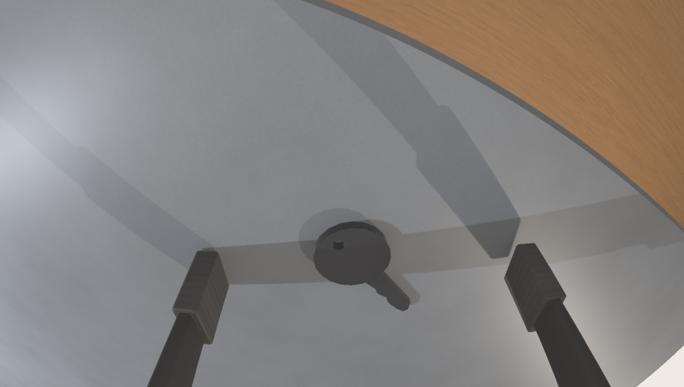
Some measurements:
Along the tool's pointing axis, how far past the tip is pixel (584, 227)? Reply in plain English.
Approximately 0.6 cm.
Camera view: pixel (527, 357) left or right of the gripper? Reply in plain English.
Right, judging by the image.
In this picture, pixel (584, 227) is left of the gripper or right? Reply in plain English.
Right, as far as I can tell.
